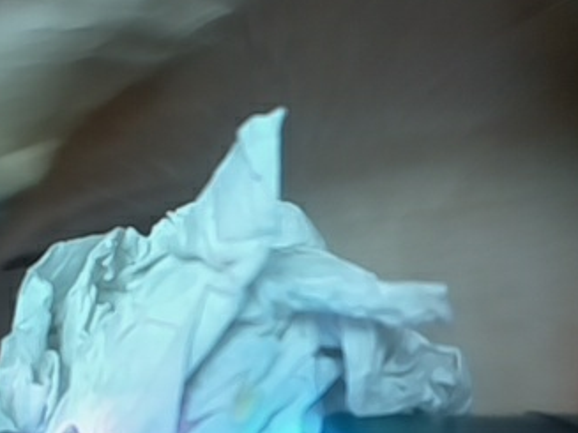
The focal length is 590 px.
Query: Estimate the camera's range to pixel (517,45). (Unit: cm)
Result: ~18.2 cm.
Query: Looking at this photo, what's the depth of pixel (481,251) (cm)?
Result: ~18.4 cm.
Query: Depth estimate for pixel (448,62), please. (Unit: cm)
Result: ~17.8 cm.
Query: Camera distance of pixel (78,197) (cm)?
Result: ~17.3 cm.
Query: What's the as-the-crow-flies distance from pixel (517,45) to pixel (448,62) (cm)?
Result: ~2.1 cm.
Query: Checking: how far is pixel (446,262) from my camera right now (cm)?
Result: ~18.4 cm.
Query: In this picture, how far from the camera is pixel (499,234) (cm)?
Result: ~18.5 cm.
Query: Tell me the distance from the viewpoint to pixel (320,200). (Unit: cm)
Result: ~18.5 cm.
